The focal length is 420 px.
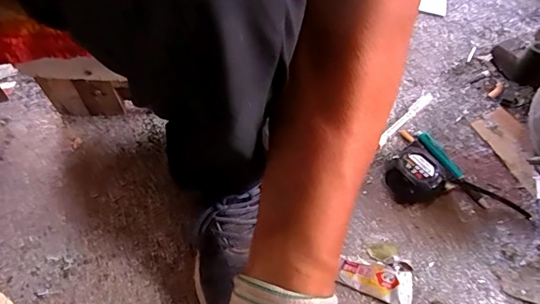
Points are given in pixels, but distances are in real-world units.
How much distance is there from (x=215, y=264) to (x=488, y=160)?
39.6 cm

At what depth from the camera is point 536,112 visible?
54.9cm

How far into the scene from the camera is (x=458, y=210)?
0.528m

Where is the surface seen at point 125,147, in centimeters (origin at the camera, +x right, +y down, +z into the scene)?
(-19.9, -0.6, 57.6)

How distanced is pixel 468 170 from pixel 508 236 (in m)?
0.096

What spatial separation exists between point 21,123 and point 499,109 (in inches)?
27.06

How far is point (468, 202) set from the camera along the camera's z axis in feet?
1.740

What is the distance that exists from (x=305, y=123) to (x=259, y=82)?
0.062m

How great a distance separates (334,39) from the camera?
0.853 ft

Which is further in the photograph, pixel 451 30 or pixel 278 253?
pixel 451 30

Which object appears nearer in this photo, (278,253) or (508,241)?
(278,253)

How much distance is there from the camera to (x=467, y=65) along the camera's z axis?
656 mm

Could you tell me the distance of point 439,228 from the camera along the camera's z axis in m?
0.514

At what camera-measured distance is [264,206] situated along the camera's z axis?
0.308 m

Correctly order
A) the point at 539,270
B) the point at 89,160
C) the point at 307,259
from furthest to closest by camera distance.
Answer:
the point at 89,160
the point at 539,270
the point at 307,259

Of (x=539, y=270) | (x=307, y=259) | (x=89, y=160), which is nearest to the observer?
(x=307, y=259)

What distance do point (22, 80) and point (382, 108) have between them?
0.574m

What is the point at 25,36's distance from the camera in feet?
1.456

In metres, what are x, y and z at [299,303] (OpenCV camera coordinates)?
(0.019, 0.098, 0.270)

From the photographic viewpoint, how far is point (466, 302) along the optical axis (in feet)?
1.534

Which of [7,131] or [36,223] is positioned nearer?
[36,223]

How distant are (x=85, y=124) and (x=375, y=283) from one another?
1.456 ft

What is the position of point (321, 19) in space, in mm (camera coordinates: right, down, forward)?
(33, -84, 264)
